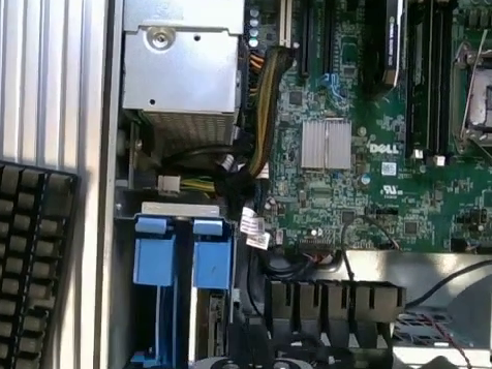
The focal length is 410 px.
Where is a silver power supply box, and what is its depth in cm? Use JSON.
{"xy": [183, 20], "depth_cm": 22.4}
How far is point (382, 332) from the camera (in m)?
0.296
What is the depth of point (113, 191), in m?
0.220
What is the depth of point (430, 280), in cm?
38.1
